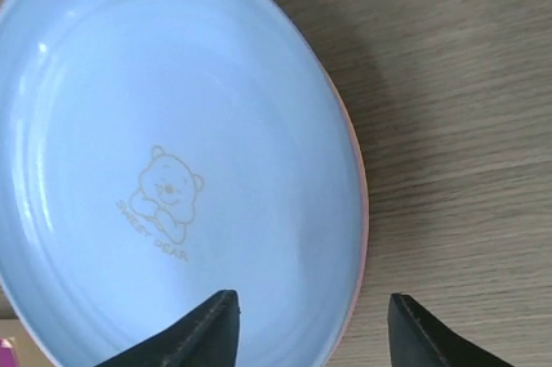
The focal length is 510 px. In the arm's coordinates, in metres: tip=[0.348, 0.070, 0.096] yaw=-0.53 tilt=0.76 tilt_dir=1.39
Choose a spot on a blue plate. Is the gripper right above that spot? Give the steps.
Blue plate: pixel (161, 152)
Spot straight below the gripper: (348, 271)
Offset right in the image ≈ -0.092 m
Offset up in the image ≈ 0.044 m
Image right, in the arm's axes = (cos(yaw), sin(yaw)) = (cos(-0.53), sin(-0.53)) = (0.863, -0.506)
Image up, in the arm's axes = (-sin(yaw), cos(yaw)) = (0.506, 0.863)
Move = offset right × image right + offset up × image up = -0.092 × (0.863, -0.506) + 0.044 × (0.506, 0.863) = (-0.057, 0.085) m
New position = tip + move = (0.348, 0.070) + (-0.057, 0.085) = (0.291, 0.155) m
Length of the move = √((-0.057)² + 0.085²) = 0.102 m
Lined up (within 0.02 m)? 0.102 ≥ 0.02, so no
